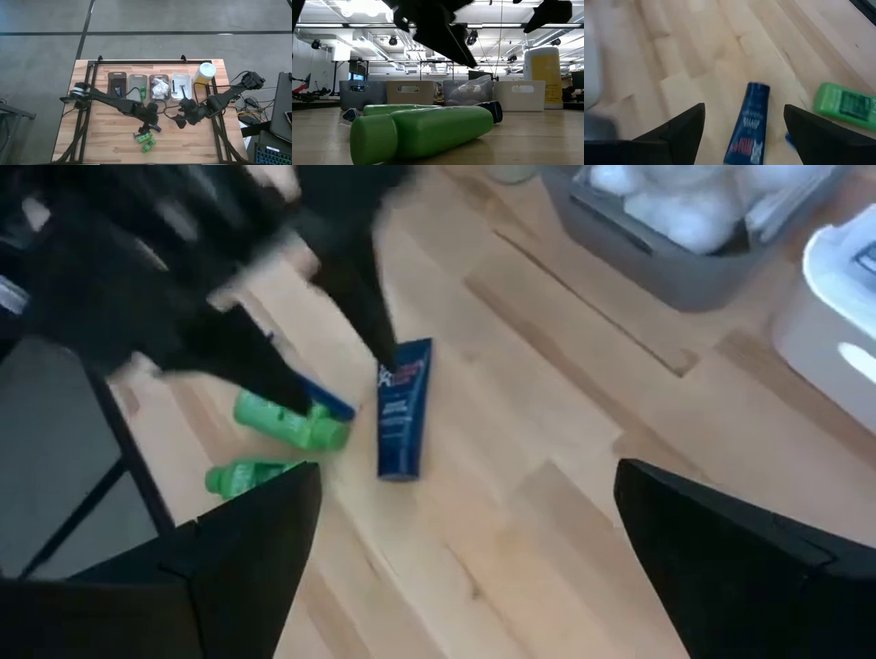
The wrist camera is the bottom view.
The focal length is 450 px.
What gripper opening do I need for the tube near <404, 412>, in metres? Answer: Close to 0.033 metres.
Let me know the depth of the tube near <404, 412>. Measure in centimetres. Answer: Roughly 30.4 centimetres.
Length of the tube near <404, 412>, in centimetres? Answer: Roughly 10.2 centimetres at its longest.
